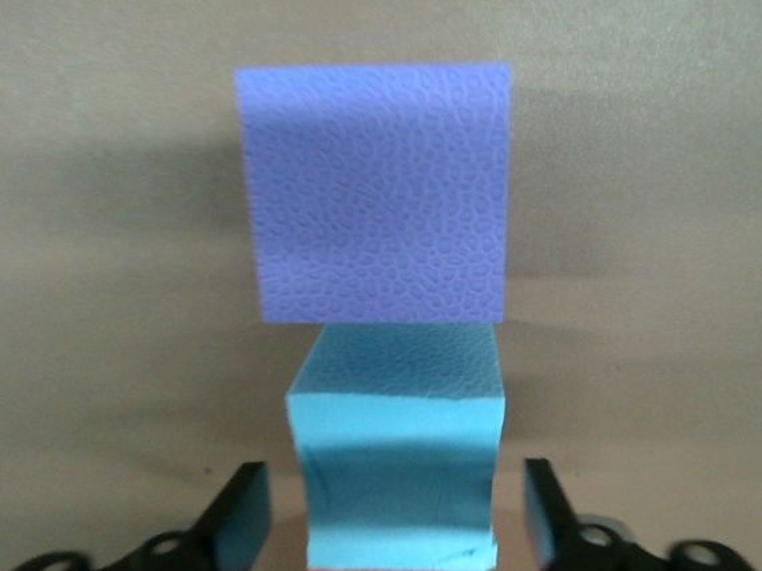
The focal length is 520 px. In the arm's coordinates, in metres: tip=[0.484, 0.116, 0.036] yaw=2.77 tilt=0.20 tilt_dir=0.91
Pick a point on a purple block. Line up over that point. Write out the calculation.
Purple block: pixel (374, 191)
Going straight down, the gripper lands at: (397, 480)
Error right in the image ≈ 0.000 m
Error up in the image ≈ 0.093 m
Image right, in the arm's axes = (cos(yaw), sin(yaw)) = (cos(2.77), sin(2.77)) = (-0.932, 0.363)
Image up, in the arm's axes = (-sin(yaw), cos(yaw)) = (-0.363, -0.932)
Move = error right × image right + error up × image up = 0.000 × (-0.932, 0.363) + 0.093 × (-0.363, -0.932) = (-0.034, -0.087) m
Target = tip + move = (0.484, 0.116) + (-0.034, -0.087) = (0.450, 0.029) m
Length of the move = √((-0.034)² + (-0.087)²) = 0.093 m
Already lined up (within 0.02 m)? 0.093 ≥ 0.02, so no
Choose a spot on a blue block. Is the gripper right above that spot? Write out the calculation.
Blue block: pixel (399, 464)
Going straight down, the gripper lands at: (397, 480)
Error right in the image ≈ 0.003 m
Error up in the image ≈ 0.022 m
Image right, in the arm's axes = (cos(yaw), sin(yaw)) = (cos(2.77), sin(2.77)) = (-0.932, 0.363)
Image up, in the arm's axes = (-sin(yaw), cos(yaw)) = (-0.363, -0.932)
Move = error right × image right + error up × image up = 0.003 × (-0.932, 0.363) + 0.022 × (-0.363, -0.932) = (-0.011, -0.019) m
Target = tip + move = (0.484, 0.116) + (-0.011, -0.019) = (0.473, 0.097) m
Length of the move = √((-0.011)² + (-0.019)²) = 0.022 m
Lined up (within 0.02 m)? 0.022 ≥ 0.02, so no
